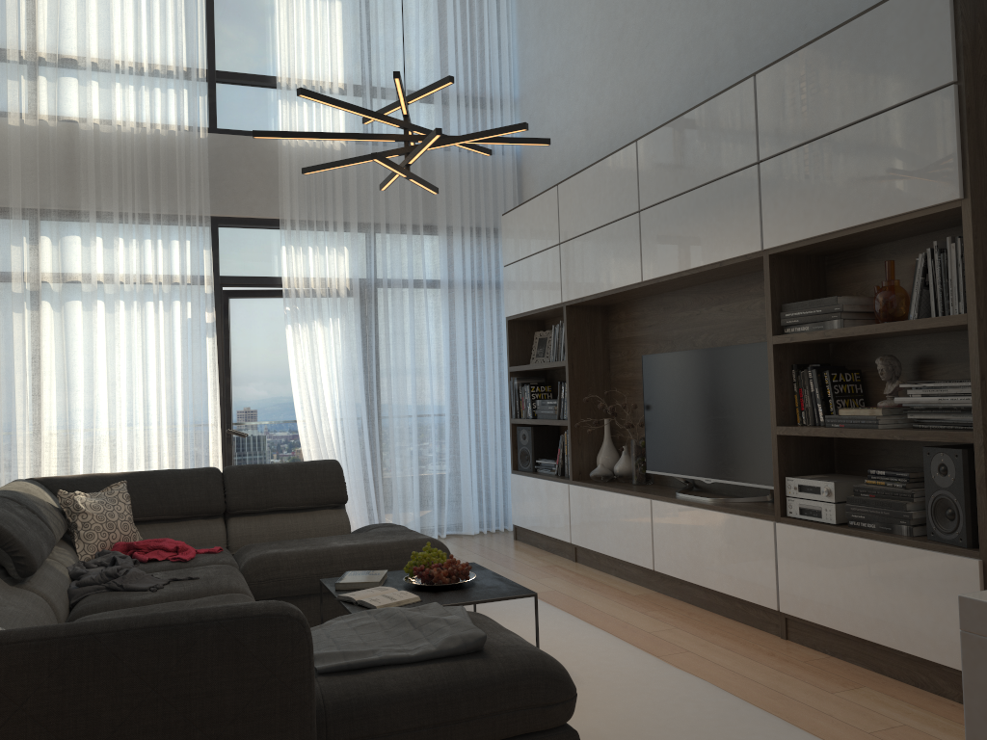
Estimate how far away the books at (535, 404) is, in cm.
623.0
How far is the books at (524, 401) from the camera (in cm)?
648.0
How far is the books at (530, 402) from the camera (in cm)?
639.4
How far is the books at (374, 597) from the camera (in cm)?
321.1
